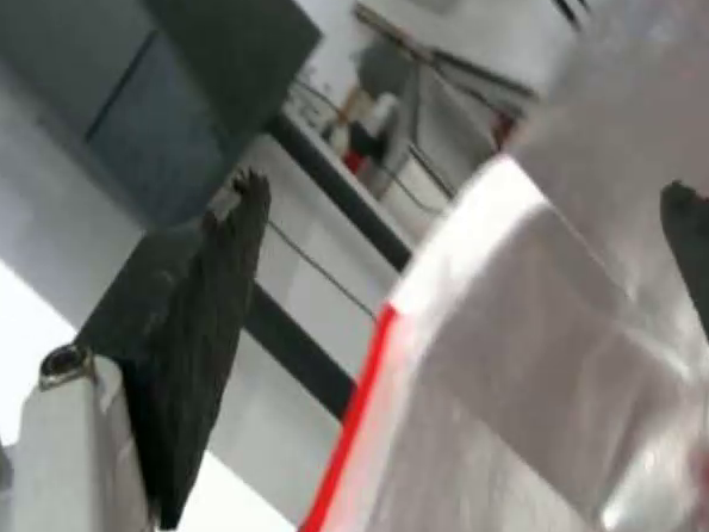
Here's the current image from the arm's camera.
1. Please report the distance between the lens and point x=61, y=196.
approx. 0.885 m
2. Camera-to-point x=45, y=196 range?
approx. 0.868 m
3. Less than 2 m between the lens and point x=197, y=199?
yep
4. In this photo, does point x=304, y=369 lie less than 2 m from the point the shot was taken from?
yep
